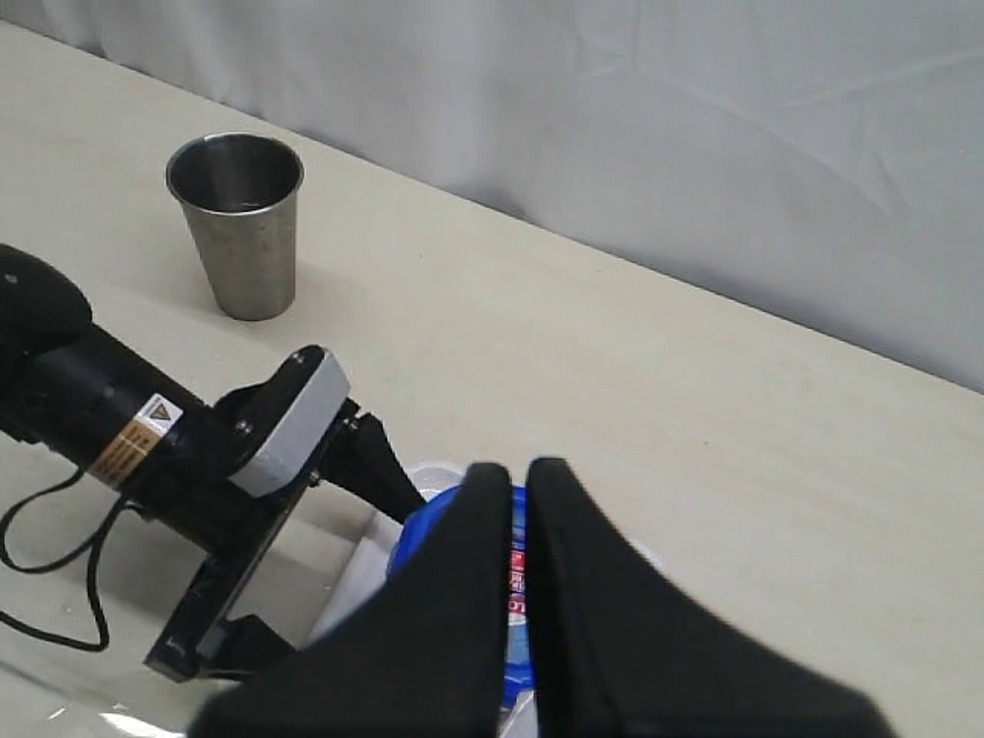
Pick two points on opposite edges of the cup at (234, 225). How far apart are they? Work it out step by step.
Physical size ≈ 14.0 cm
Opposite edges: (234, 132), (234, 317)
Apparent size = 317 − 132 = 185 px
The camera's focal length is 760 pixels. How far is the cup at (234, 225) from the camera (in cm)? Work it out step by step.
Distance = focal length × physical size ÷ apparent size = 760 × 14.0 ÷ 185 = 57.5 cm
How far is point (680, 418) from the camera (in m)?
0.612
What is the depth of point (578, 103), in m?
0.648
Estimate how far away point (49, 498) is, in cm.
49.3
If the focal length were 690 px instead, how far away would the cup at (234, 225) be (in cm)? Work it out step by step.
Distance = focal length × physical size ÷ apparent size = 690 × 14.0 ÷ 185 = 52.2 cm
